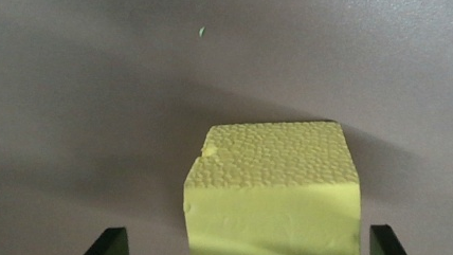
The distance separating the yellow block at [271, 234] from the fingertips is 3.2 cm.
